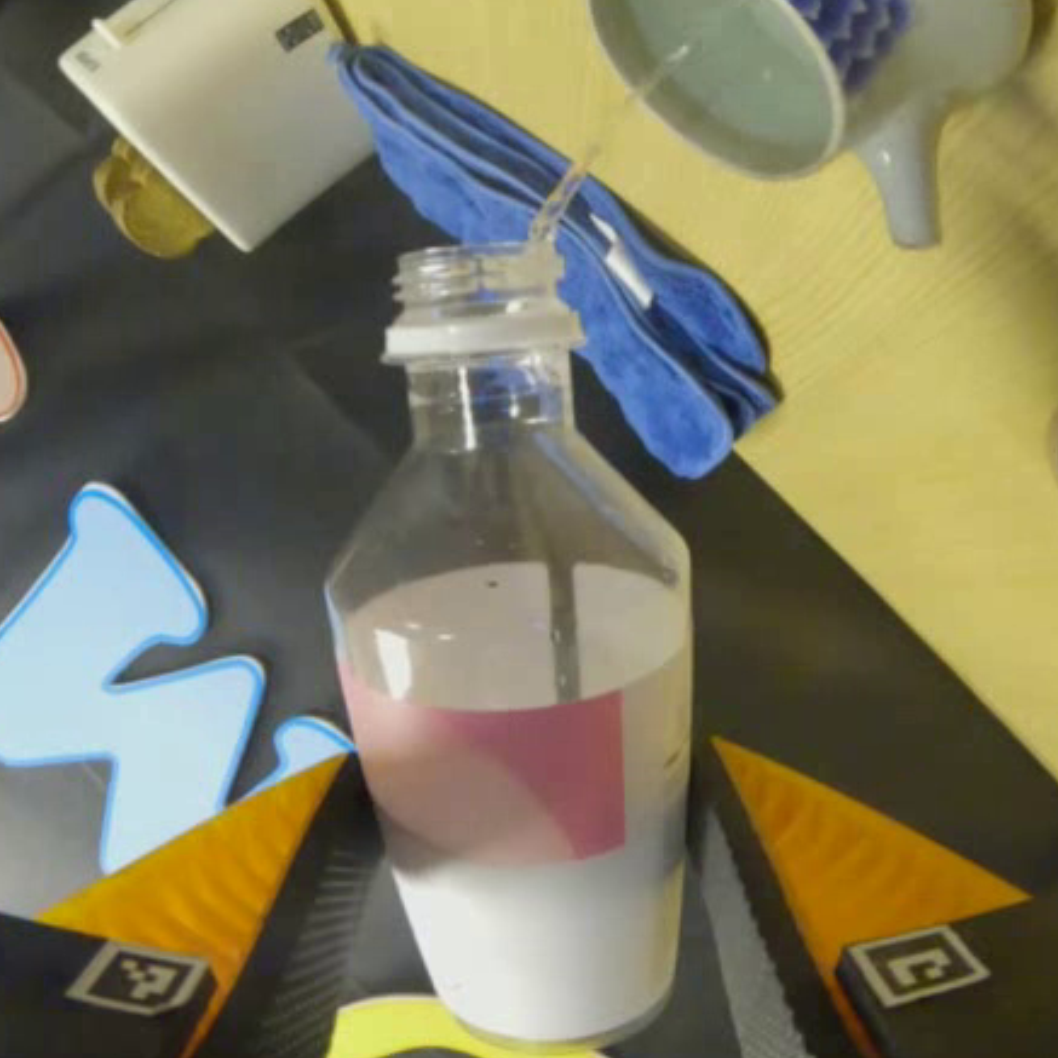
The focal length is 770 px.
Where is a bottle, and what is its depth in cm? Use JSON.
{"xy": [512, 679], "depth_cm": 10.1}
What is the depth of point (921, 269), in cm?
23.4
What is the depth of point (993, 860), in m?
0.46
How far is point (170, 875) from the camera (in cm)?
8.6
